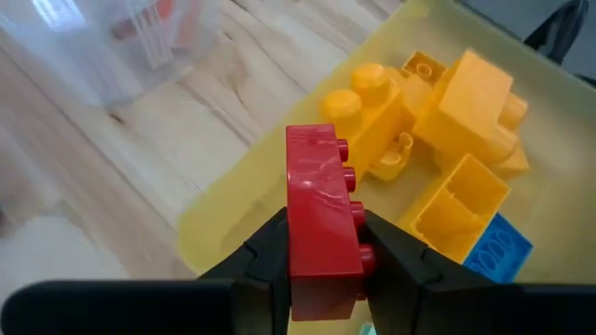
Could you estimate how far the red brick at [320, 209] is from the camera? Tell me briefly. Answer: Maybe 9.2 centimetres.
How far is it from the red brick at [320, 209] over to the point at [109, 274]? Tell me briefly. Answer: ~16.2 centimetres
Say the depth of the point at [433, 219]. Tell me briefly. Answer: Looks like 17.1 centimetres.
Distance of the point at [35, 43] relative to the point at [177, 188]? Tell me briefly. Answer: Around 11.2 centimetres.
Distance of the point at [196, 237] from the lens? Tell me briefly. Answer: Its depth is about 20.0 centimetres.
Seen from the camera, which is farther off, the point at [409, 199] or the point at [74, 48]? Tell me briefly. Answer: The point at [409, 199] is further.
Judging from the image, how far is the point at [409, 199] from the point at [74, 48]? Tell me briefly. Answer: Looks like 24.0 centimetres.
